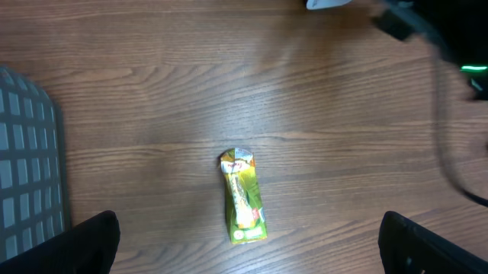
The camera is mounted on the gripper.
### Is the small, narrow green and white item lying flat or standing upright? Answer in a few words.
lying flat

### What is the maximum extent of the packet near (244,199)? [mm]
approx. 143 millimetres

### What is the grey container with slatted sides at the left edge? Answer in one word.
basket

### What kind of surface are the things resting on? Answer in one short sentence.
They are on a brown surface of wooden planks.

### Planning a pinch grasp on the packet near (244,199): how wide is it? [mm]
approx. 54 millimetres

